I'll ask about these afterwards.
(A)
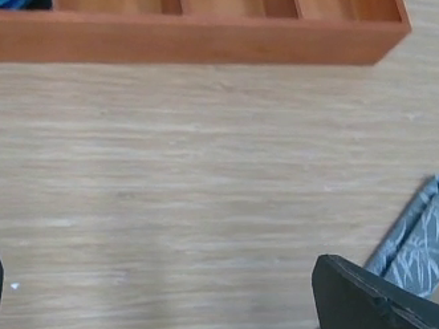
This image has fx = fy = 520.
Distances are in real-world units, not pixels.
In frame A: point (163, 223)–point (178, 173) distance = 38 millimetres
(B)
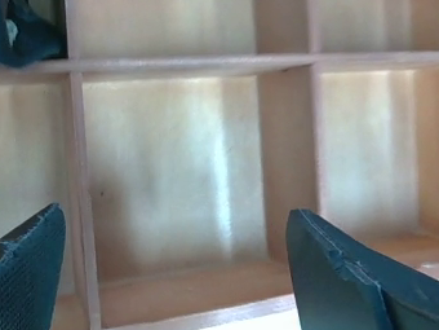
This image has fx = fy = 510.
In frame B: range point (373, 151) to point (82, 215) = 147 millimetres
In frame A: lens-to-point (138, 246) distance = 327 millimetres
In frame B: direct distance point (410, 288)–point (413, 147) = 180 millimetres
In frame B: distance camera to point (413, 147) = 256 millimetres
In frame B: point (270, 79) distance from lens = 213 millimetres
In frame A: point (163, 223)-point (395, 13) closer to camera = point (163, 223)
